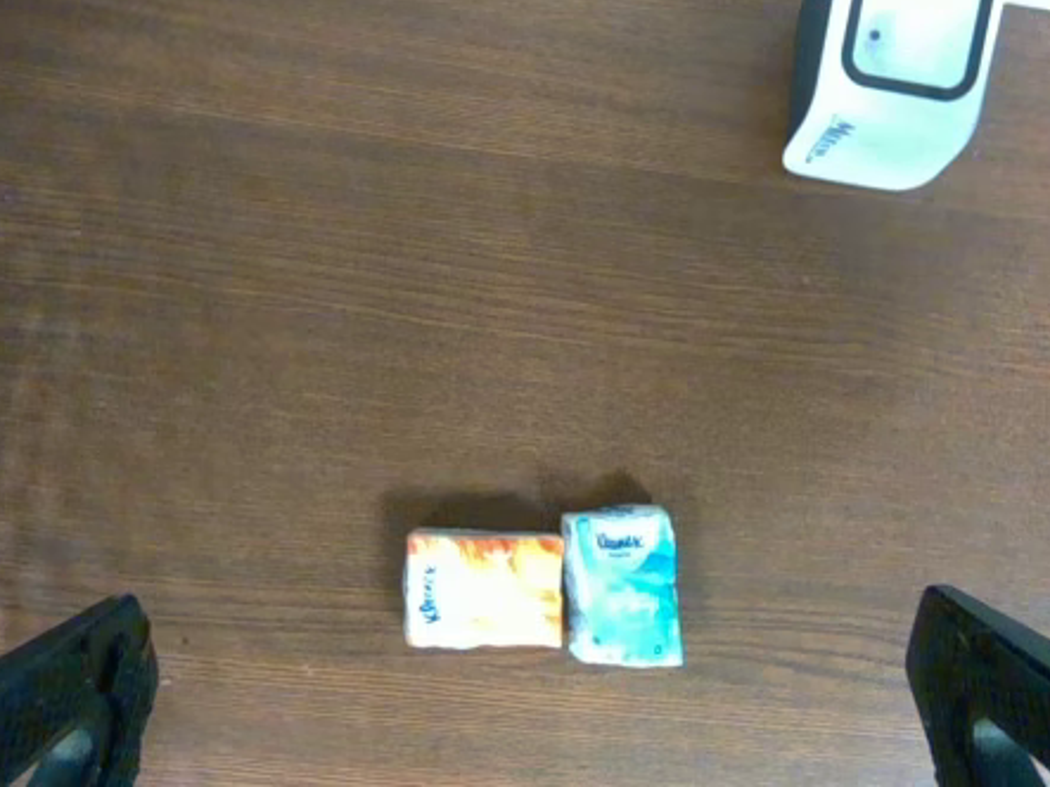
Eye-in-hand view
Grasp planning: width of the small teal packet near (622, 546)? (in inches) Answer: 2.0 inches
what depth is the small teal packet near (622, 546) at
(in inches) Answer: 14.5 inches
